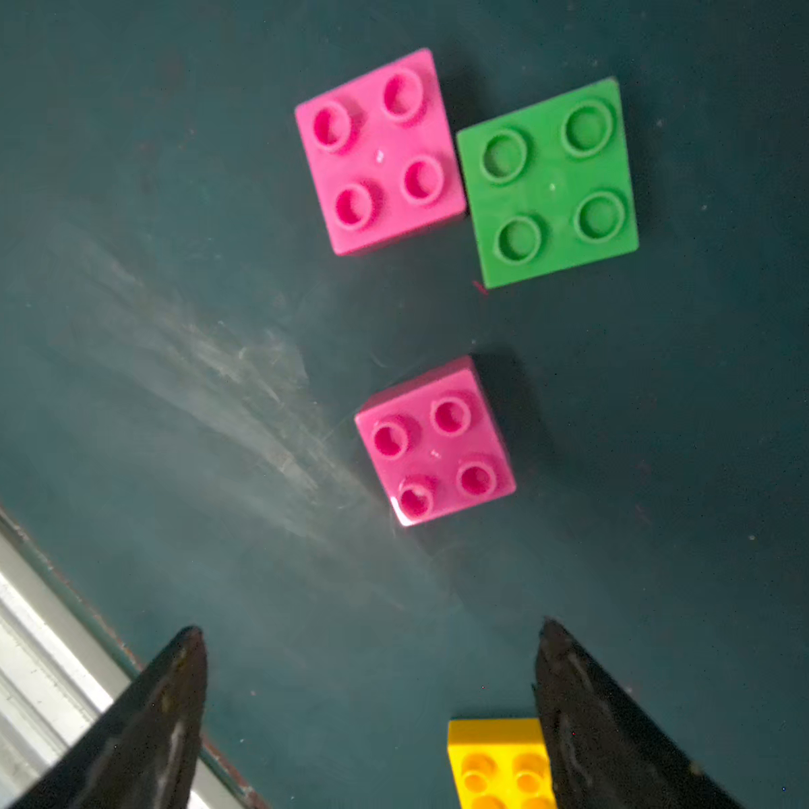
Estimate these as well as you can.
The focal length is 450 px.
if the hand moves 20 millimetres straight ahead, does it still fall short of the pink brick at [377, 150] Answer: Yes.
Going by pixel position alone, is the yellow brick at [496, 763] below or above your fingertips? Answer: Below.
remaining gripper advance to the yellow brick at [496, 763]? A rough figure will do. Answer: 2 centimetres.
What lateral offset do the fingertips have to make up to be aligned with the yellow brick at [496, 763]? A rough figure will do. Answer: 5 centimetres right.
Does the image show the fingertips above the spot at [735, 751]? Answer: Yes.
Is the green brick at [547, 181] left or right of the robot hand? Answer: Right.
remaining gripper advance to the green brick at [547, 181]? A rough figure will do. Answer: 4 centimetres.
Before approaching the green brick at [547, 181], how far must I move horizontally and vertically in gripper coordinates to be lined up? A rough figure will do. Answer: 4 centimetres right, 8 centimetres up.
